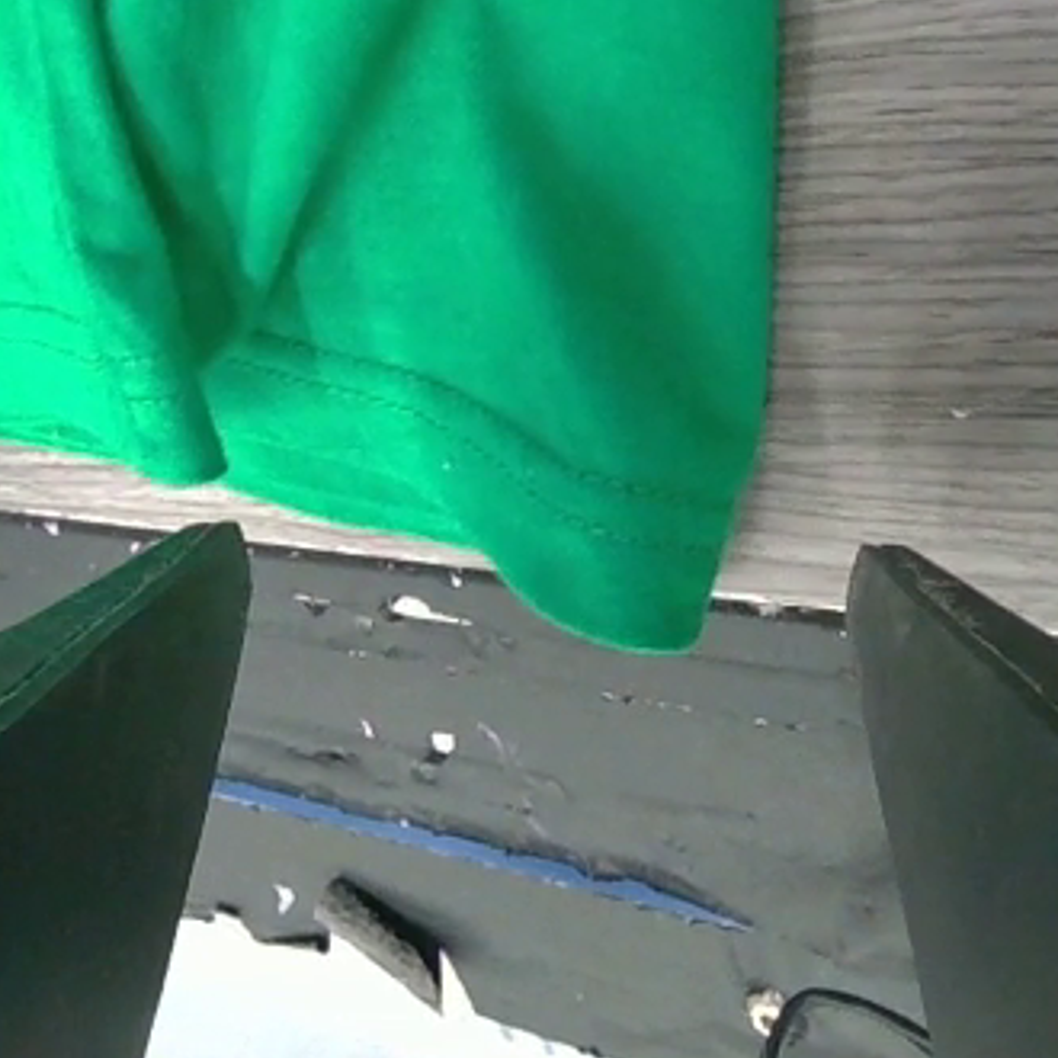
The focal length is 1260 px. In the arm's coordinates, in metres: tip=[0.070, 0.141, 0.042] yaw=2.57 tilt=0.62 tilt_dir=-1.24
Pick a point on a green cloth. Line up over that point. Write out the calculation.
Green cloth: at (251, 49)
Going straight down, the gripper lands at: (604, 512)
Error right in the image ~ -0.050 m
Error up in the image ~ 0.052 m
Image right, in the arm's axes = (cos(yaw), sin(yaw)) = (cos(2.57), sin(2.57)) = (-0.841, 0.541)
Image up, in the arm's axes = (-sin(yaw), cos(yaw)) = (-0.541, -0.841)
Move = error right * image right + error up * image up = -0.050 * (-0.841, 0.541) + 0.052 * (-0.541, -0.841) = (0.014, -0.071) m
New position = tip + move = (0.070, 0.141) + (0.014, -0.071) = (0.084, 0.070) m
Distance to move = sqrt(0.014**2 + (-0.071)**2) = 0.072 m
Lined up before the move (within 0.02 m)? 0.072 >= 0.02, so no
